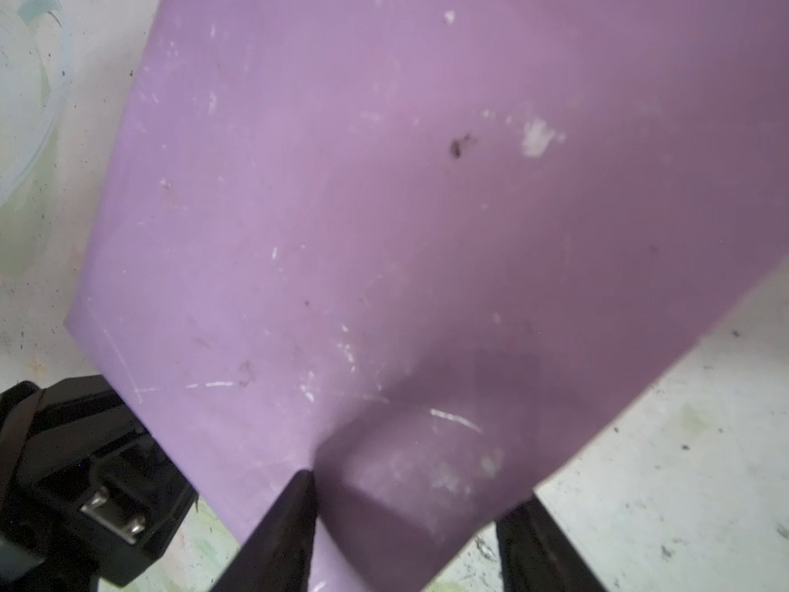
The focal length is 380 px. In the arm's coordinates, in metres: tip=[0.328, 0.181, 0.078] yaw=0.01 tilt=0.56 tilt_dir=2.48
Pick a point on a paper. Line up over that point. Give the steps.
Paper: pixel (404, 181)
Going straight down, the gripper lands at: (402, 491)
Gap right in the image ≈ 0.005 m
Gap up in the image ≈ 0.070 m
Image right, in the arm's axes = (cos(yaw), sin(yaw)) = (cos(0.01), sin(0.01)) = (1.000, 0.010)
Image up, in the arm's axes = (-sin(yaw), cos(yaw)) = (-0.010, 1.000)
Move = gap right × image right + gap up × image up = 0.005 × (1.000, 0.010) + 0.070 × (-0.010, 1.000) = (0.004, 0.070) m
Target = tip + move = (0.328, 0.181) + (0.004, 0.070) = (0.332, 0.251) m
Length of the move = √(0.004² + 0.070²) = 0.070 m
Lined up before moving (within 0.02 m)? 0.070 ≥ 0.02, so no
